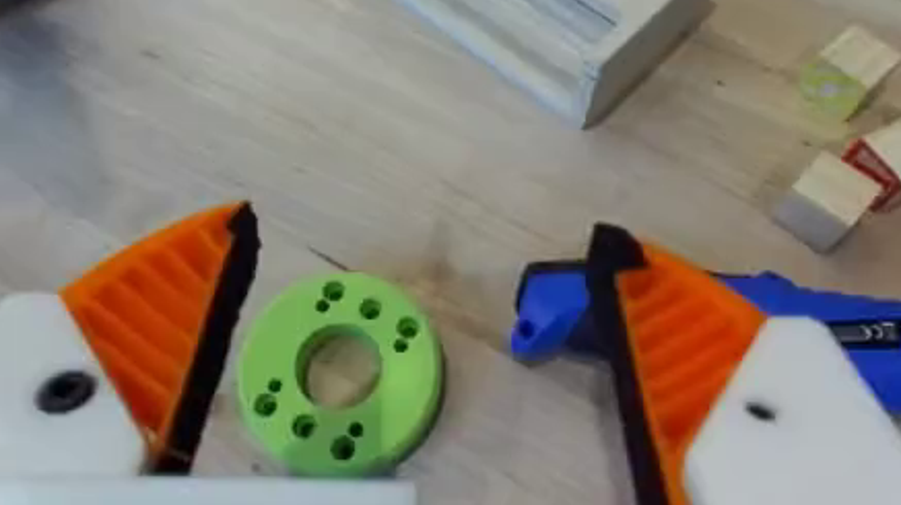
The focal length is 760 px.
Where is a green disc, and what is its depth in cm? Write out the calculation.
Position in the image: (335, 442)
Endpoints: (240, 374), (442, 374)
Size in pixels = 442 − 240 = 202 px
Real size ≈ 8.7 cm
Depth = focal length × real size / size in pixels = 760 × 8.7 / 202 = 32.7 cm
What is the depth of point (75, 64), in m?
0.438
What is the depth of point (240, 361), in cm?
32.9
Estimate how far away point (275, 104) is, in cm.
41.8
